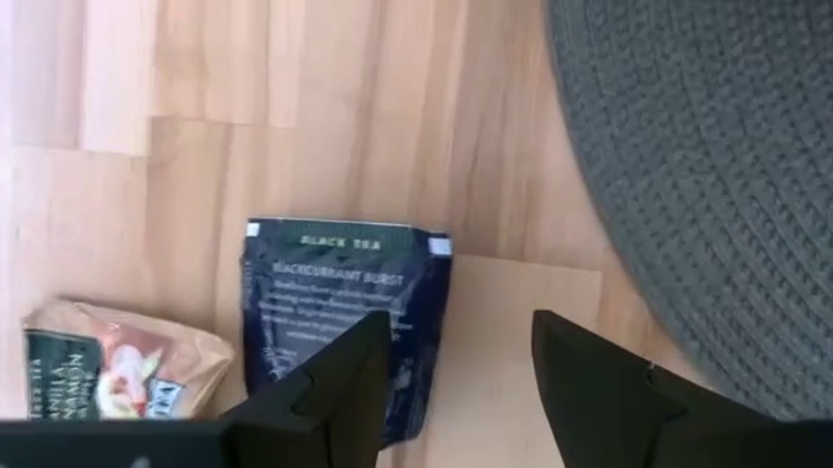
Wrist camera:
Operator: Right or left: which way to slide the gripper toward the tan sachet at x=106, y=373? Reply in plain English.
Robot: From what I can see, left.
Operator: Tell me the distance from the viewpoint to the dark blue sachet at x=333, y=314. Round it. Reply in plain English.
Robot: The dark blue sachet at x=333, y=314 sits about 5 in away.
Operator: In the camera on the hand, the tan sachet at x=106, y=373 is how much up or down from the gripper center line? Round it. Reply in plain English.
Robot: Jog 1 in down.
